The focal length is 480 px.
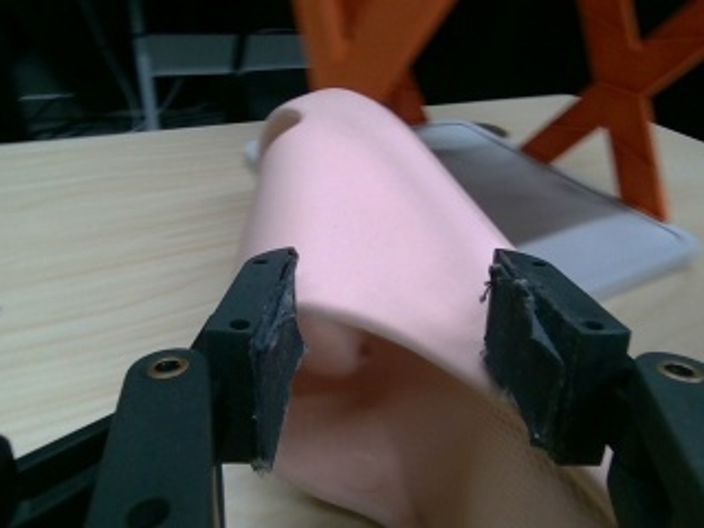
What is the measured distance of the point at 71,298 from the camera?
0.243 m

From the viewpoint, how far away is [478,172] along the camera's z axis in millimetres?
391

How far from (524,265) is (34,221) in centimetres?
30.9

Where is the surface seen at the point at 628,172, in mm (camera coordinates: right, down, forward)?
(206, -68, 354)

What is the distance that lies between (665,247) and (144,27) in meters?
1.913

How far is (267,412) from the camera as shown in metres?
0.077

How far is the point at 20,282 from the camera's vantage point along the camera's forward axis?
0.249 metres

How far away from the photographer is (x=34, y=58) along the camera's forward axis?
1.832 metres

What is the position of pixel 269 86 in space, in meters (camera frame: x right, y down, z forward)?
(-0.213, -0.458, 1.234)

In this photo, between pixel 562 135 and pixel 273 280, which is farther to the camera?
pixel 562 135

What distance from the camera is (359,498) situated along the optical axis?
6.20 inches

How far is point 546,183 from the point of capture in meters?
0.385

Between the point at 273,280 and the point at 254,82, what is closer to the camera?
the point at 273,280

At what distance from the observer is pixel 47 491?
0.198 ft

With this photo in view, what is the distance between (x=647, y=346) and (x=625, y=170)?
0.161 metres

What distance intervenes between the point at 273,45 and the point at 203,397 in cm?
184.7

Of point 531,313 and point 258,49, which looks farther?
point 258,49

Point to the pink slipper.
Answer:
(381, 221)
